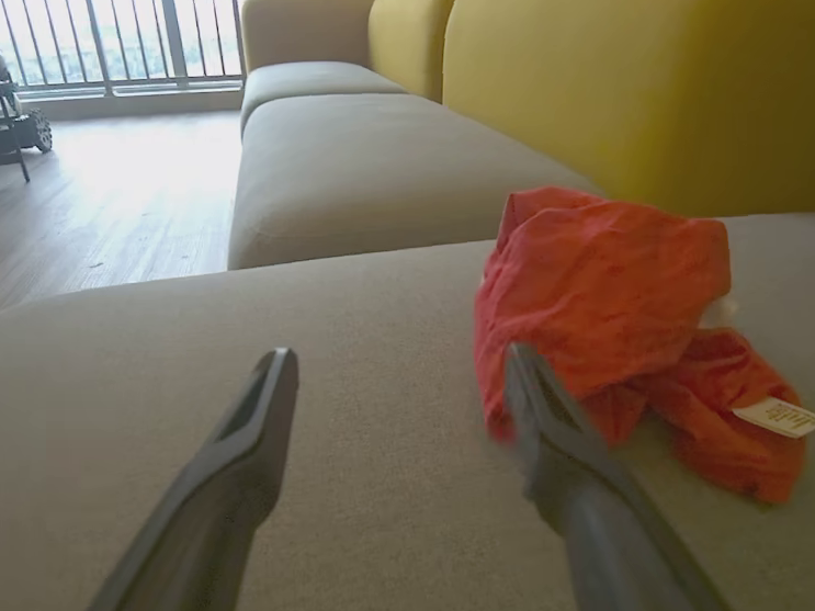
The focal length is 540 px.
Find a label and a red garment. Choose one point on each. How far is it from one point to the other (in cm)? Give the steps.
Label: pixel (774, 415), depth: about 25.5 cm
Red garment: pixel (603, 269), depth: about 25.7 cm
Gap in the image plane: about 11.0 cm
Depth gap = 25.7 - 25.5 = 0.2 cm
Distance = sqrt(gap in the image plane^2 + depth gap^2) = sqrt(11.0^2 + 0.2^2) = 11.0 cm
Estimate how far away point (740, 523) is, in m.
0.241
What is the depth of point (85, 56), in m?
3.416
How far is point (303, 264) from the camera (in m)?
0.488
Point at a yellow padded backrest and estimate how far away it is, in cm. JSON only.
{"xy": [677, 60], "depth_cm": 71.0}
